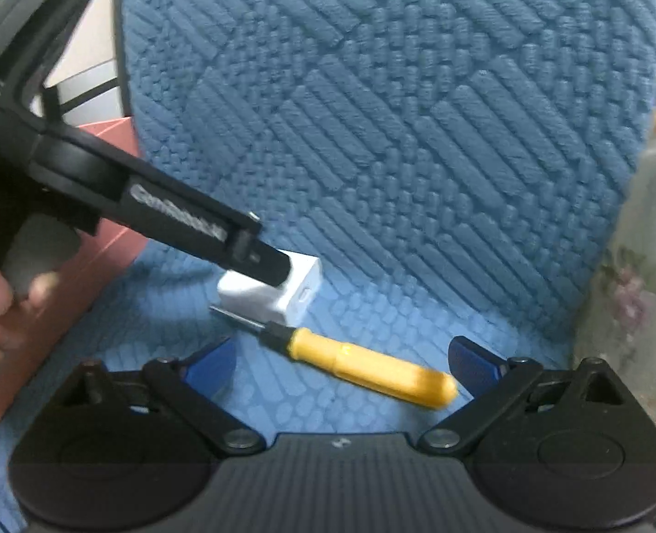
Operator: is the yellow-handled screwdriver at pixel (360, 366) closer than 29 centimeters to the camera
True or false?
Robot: True.
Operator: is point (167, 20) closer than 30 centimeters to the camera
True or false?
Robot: True.
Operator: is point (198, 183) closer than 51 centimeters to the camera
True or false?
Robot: True.
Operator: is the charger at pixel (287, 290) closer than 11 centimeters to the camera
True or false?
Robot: False.
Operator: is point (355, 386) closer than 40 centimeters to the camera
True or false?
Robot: True.
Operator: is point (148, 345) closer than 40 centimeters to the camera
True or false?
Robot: True.
